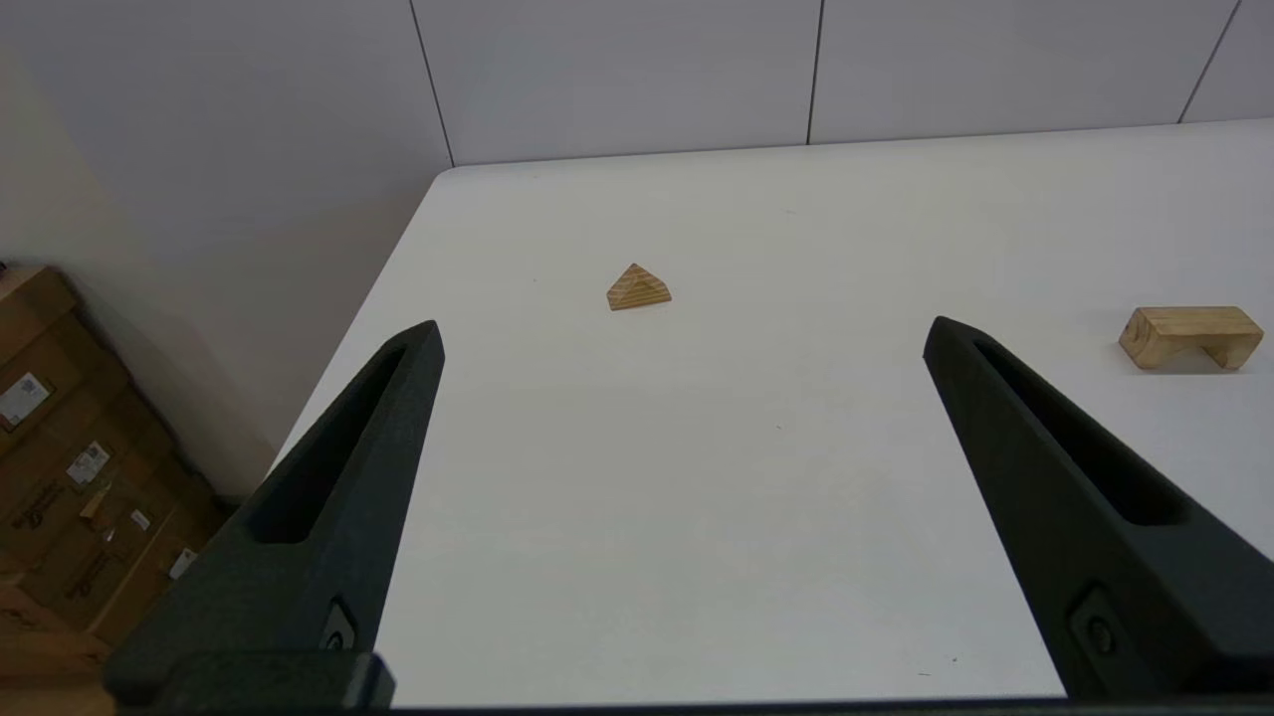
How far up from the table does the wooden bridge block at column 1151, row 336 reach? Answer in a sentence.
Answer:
As it sits, the wooden bridge block at column 1151, row 336 is 3.7 centimetres tall.
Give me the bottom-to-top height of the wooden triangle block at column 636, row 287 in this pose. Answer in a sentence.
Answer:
The wooden triangle block at column 636, row 287 stands 2.2 centimetres high.
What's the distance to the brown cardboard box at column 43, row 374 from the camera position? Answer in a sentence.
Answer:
In this image, the depth of the brown cardboard box at column 43, row 374 is roughly 88.1 centimetres.
